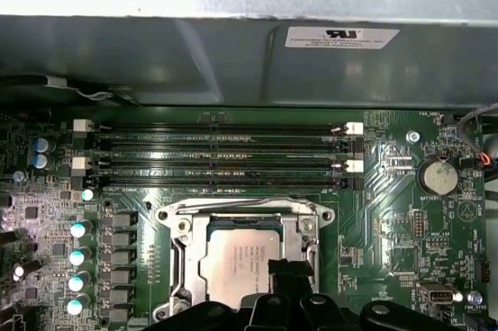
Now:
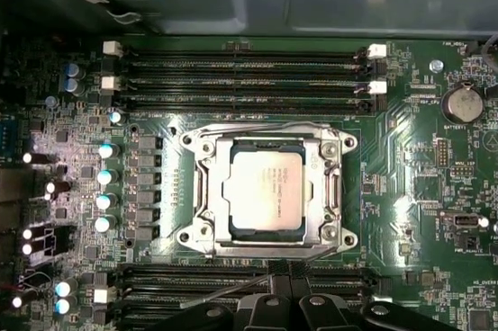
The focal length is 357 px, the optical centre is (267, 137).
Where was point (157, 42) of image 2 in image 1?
[130, 114]
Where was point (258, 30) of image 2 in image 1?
[235, 102]
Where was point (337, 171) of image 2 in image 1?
[314, 247]
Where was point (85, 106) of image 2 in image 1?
[55, 180]
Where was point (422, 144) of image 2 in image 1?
[399, 215]
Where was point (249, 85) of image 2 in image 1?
[226, 159]
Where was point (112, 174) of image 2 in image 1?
[85, 253]
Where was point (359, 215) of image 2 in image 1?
[337, 288]
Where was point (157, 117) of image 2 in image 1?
[131, 191]
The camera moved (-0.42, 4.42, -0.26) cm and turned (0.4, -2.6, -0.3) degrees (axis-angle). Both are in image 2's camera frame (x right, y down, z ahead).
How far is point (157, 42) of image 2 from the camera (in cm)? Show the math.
In image 1: (130, 114)
Lens distortion: small
Corrected for the turn = (130, 114) rotated by (-0.4, 2.6, 0.3) degrees = (148, 116)
Shift in y = 116 - 42 = 74 px
Pixels from centre = 116 - 137 = -21 px
Depth = (focal length · move down - pixels from centre · move ahead) / shift = (357 · 4.42 - (-21) · (-0.26)) / 74 = (1577.94 - 5.46) / 74 = 1572.48 / 74 = 21.2 cm
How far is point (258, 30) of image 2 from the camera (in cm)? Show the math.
In image 1: (235, 102)
Lens distortion: small
Corrected for the turn = (235, 102) rotated by (-0.4, 2.6, 0.3) degrees = (251, 104)
Shift in y = 104 - 30 = 74 px
Pixels from centre = 104 - 137 = -33 px
Depth = (focal length · move down - pixels from centre · move ahead) / shift = (357 · 4.42 - (-33) · (-0.26)) / 74 = (1577.94 - 8.58) / 74 = 1569.36 / 74 = 21.2 cm
